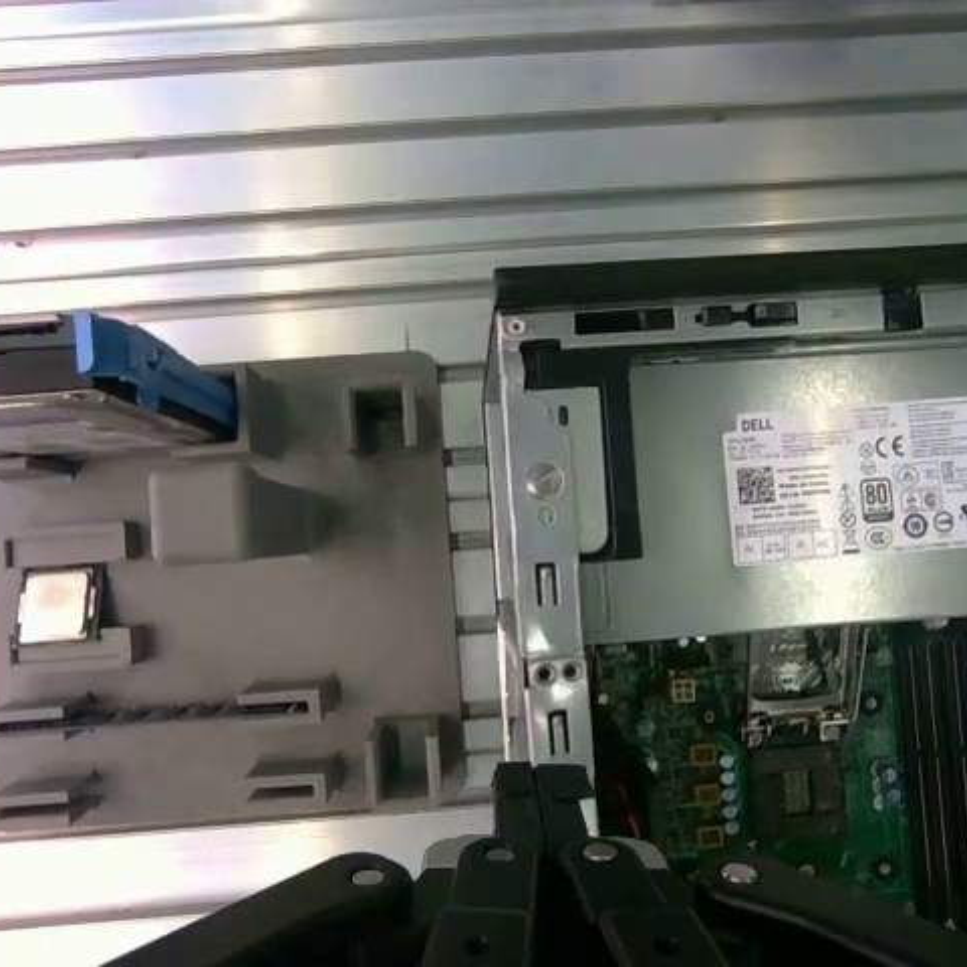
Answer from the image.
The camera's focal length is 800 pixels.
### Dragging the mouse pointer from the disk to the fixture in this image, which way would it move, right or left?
Right

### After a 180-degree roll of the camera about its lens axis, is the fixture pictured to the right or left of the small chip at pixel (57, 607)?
Left

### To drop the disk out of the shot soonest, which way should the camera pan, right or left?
Right

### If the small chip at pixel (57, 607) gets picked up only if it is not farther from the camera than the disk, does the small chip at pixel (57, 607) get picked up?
No

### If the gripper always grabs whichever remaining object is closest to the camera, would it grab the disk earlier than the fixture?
Yes

